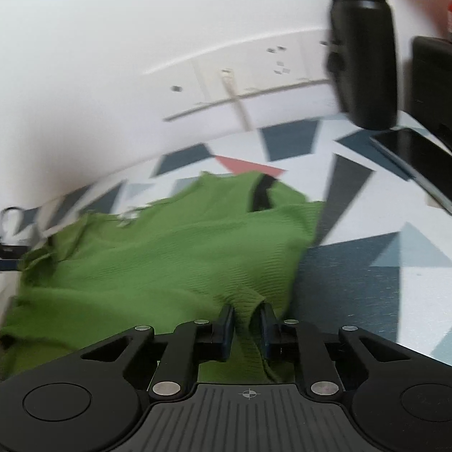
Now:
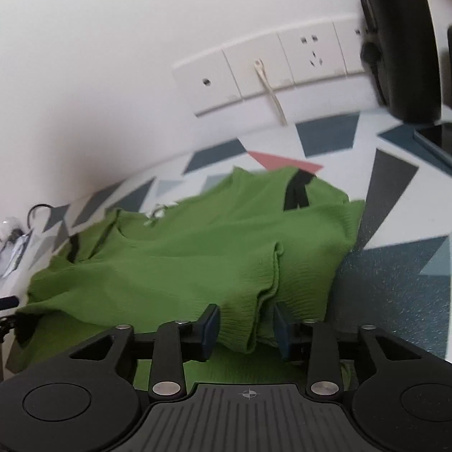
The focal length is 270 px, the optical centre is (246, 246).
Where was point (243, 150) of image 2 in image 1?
[209, 155]
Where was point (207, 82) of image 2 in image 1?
[176, 89]
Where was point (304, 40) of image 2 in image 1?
[271, 50]
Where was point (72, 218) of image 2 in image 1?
[44, 221]
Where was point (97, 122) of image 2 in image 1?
[69, 126]
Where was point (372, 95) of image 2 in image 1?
[333, 102]
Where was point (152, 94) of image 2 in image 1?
[123, 99]
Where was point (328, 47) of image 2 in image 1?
[294, 57]
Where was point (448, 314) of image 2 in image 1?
[398, 300]
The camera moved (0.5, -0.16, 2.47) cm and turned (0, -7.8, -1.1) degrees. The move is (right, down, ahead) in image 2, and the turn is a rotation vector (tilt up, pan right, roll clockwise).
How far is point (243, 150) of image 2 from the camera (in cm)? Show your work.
In image 1: (209, 155)
Lens distortion: too large to triangulate
Estimated depth ≈ 38.6 cm
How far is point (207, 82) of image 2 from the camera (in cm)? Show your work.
In image 1: (176, 89)
Lens distortion: too large to triangulate
Estimated depth ≈ 36.5 cm
